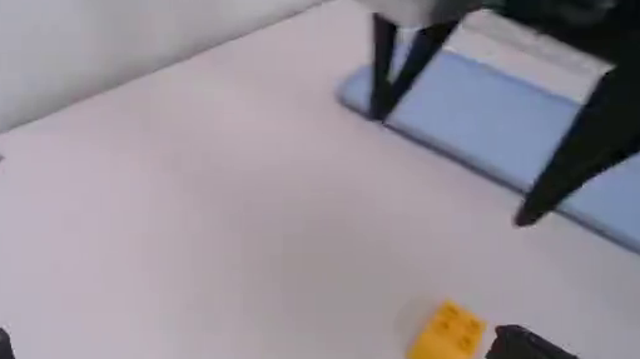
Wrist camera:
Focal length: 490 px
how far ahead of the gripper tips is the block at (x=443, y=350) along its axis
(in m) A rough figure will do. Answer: 0.16 m
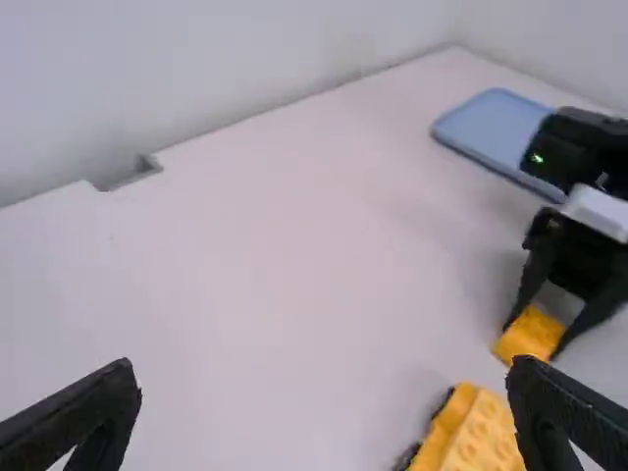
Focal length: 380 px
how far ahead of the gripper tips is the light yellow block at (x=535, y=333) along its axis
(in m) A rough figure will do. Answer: 0.16 m
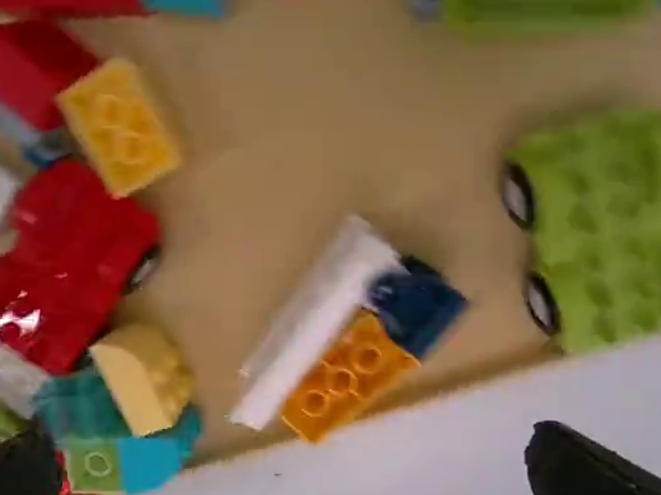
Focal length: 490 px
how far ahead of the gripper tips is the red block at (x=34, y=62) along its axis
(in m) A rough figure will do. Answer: 0.15 m
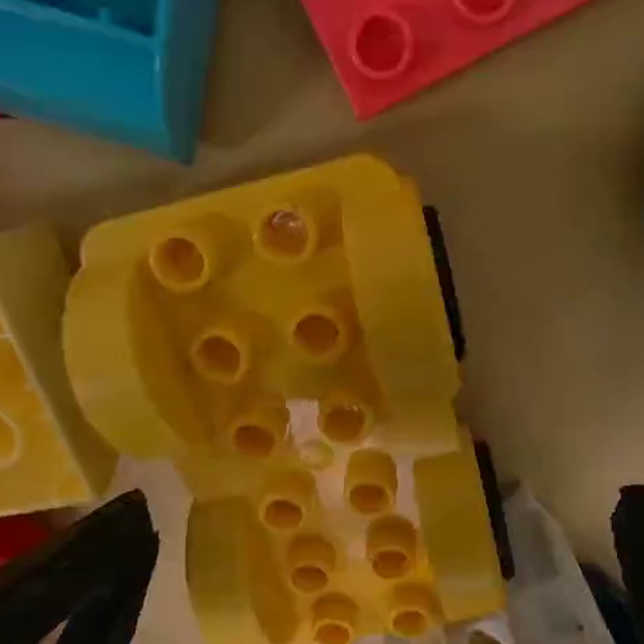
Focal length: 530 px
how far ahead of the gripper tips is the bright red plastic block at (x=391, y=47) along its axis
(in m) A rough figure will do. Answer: 0.02 m
